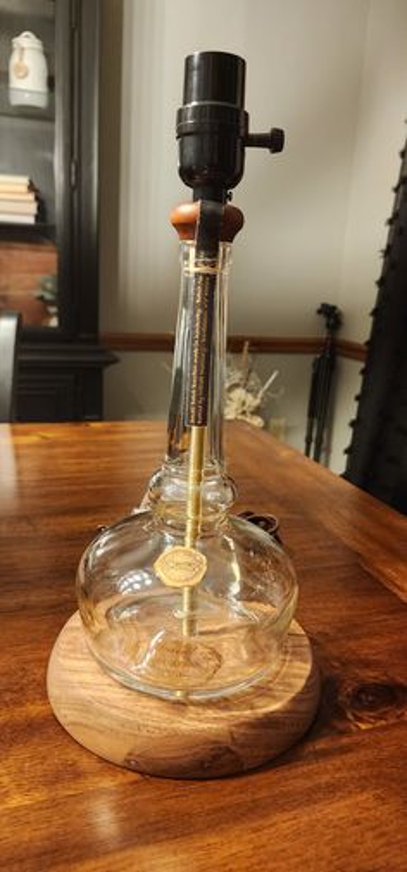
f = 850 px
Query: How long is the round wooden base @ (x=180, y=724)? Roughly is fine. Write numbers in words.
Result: One hundred thirty-two millimetres.
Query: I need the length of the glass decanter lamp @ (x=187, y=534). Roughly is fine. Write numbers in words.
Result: Three hundred ninety millimetres.
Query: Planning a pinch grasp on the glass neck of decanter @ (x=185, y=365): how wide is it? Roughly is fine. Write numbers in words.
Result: Twenty-eight millimetres.
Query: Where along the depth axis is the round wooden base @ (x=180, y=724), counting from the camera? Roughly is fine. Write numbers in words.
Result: Four hundred twenty-five millimetres.
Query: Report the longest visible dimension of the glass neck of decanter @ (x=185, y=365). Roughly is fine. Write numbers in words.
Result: One hundred twenty-six millimetres.
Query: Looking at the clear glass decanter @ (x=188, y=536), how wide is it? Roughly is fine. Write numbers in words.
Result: One hundred five millimetres.
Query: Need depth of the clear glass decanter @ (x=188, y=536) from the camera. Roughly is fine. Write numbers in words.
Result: Four hundred seventy-one millimetres.
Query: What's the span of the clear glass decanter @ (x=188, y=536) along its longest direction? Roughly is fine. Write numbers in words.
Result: Two hundred seventy-nine millimetres.
